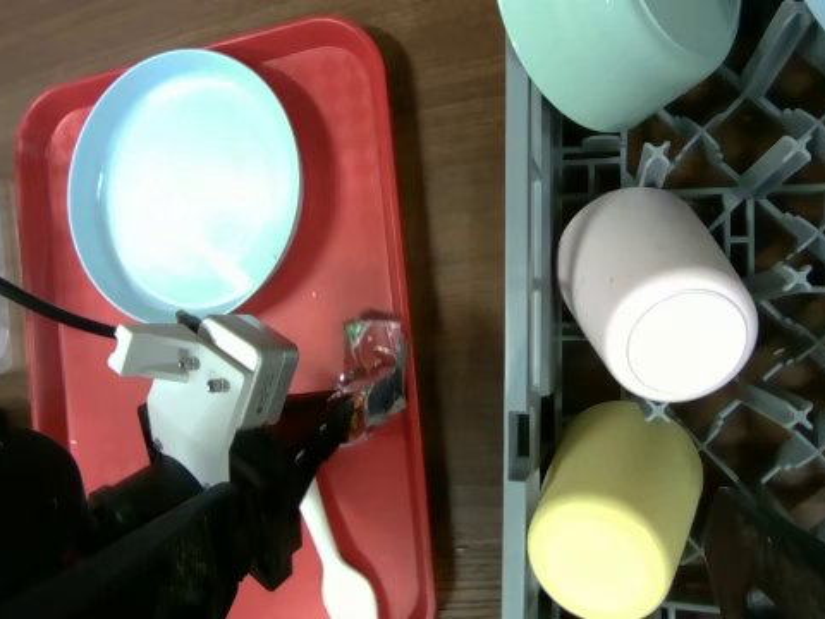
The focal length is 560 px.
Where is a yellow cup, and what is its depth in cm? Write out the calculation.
Location: (609, 508)
Opposite edges: (544, 488), (688, 537)
Span in the image = sqrt((688 - 544)**2 + (537 - 488)**2) = 152 px
Real span ~ 6.1 cm
Depth = focal length * real span / span in the image = 560 * 6.1 / 152 = 22.5 cm
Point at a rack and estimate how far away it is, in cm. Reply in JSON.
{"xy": [824, 260], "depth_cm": 28.0}
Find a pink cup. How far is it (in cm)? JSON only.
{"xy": [660, 318], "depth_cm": 19.5}
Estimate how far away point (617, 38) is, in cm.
20.3
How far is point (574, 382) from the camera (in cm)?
31.5
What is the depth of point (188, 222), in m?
0.386
